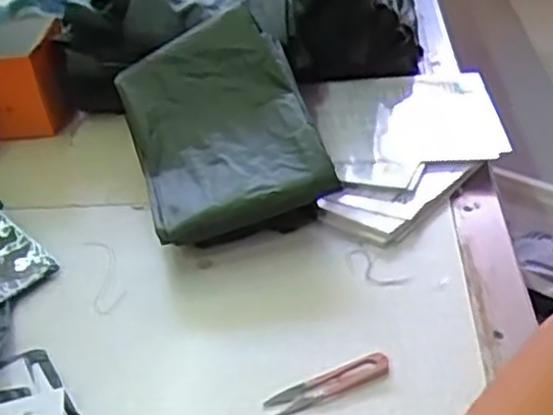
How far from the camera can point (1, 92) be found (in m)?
0.914

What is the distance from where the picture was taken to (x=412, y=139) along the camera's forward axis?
1174mm

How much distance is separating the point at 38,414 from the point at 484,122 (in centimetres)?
102.0

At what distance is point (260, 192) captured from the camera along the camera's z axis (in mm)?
718

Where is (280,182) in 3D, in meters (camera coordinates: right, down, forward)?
(0.004, -0.025, 0.731)

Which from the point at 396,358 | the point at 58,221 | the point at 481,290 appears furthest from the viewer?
the point at 58,221

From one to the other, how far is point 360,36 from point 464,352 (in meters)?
0.575

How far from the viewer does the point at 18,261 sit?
72.8 centimetres

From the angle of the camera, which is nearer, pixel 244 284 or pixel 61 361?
pixel 61 361

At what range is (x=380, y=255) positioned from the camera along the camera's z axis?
716 mm

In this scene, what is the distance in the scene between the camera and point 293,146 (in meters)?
0.771

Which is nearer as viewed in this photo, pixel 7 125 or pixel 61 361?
pixel 61 361

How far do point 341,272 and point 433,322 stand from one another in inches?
4.12

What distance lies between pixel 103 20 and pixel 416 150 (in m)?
0.524

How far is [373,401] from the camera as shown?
1.869 feet

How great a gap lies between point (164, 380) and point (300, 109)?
343mm

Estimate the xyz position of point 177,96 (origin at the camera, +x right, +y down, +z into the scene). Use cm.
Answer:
(-11.0, -12.4, 84.1)

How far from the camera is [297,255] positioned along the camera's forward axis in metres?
0.734

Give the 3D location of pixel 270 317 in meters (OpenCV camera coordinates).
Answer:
(-0.005, 0.098, 0.668)

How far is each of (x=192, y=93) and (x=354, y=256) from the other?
0.878 feet

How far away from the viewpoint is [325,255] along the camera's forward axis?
0.728 meters

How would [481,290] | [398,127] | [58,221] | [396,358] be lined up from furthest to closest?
[398,127] > [58,221] > [481,290] > [396,358]

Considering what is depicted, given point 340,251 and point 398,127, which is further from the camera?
point 398,127
